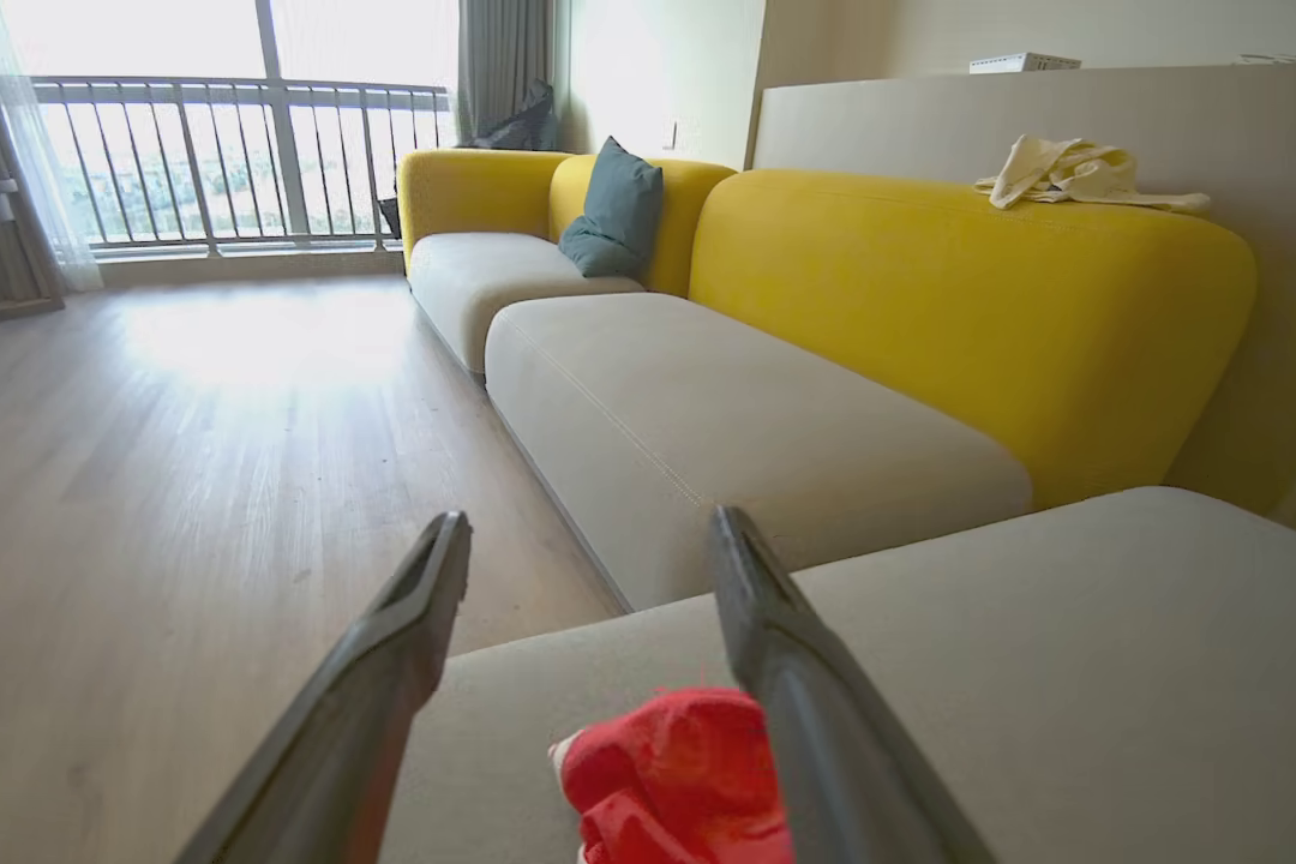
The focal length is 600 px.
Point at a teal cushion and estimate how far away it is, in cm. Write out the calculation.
Pixel: (615, 211)
Opposite edges: (592, 278), (647, 162)
Span in the image = sqrt((647 - 592)**2 + (278 - 162)**2) = 128 px
True span ~ 35.7 cm
Depth = focal length * true span / span in the image = 600 * 35.7 / 128 = 167.3 cm
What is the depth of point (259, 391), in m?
1.795
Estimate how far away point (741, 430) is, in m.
0.832
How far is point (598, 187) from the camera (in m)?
1.887
